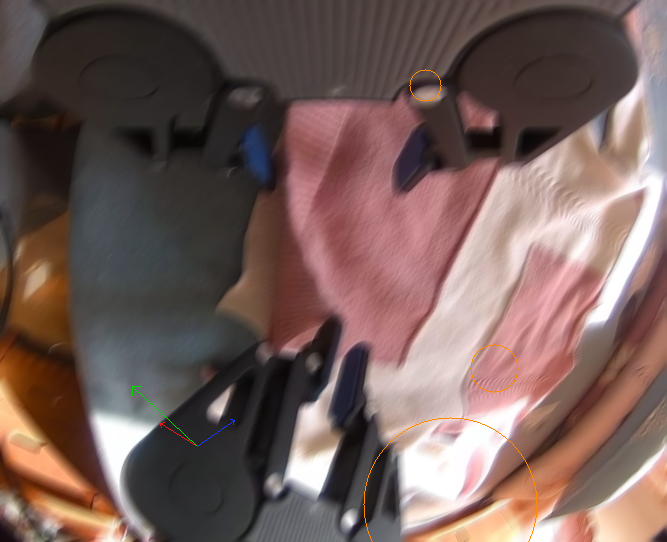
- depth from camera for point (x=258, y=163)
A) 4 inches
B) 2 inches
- A
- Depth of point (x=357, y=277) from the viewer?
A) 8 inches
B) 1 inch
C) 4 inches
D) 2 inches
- A
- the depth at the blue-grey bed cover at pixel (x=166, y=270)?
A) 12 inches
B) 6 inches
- B
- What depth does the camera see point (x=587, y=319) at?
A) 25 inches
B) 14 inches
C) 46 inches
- B
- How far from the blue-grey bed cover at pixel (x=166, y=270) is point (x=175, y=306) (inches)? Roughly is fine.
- 1 inch
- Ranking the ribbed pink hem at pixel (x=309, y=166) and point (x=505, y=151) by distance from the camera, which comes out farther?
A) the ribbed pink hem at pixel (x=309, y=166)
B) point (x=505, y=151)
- A
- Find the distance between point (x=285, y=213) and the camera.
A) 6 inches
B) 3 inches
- A
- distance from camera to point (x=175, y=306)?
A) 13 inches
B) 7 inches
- B
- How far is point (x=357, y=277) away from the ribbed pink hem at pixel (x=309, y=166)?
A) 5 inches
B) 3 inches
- B
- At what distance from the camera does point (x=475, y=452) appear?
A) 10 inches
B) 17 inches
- B
